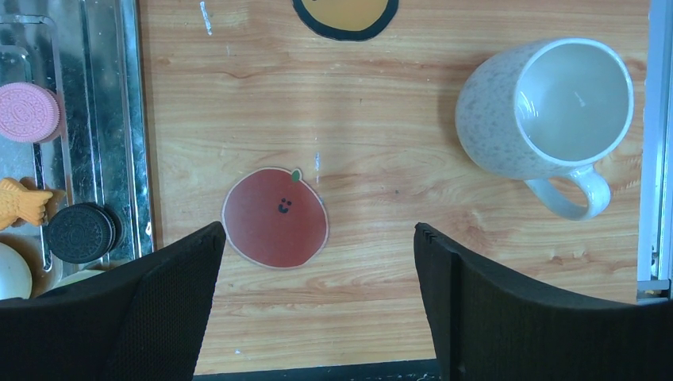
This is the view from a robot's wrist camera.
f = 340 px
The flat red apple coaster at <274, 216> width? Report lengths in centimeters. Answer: 8
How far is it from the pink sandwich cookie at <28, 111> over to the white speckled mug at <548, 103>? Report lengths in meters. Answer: 0.40
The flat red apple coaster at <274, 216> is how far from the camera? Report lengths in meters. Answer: 0.28
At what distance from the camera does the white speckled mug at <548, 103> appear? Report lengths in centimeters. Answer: 27
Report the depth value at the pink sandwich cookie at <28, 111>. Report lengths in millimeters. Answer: 255
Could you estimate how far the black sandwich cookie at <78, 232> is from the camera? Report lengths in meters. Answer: 0.26
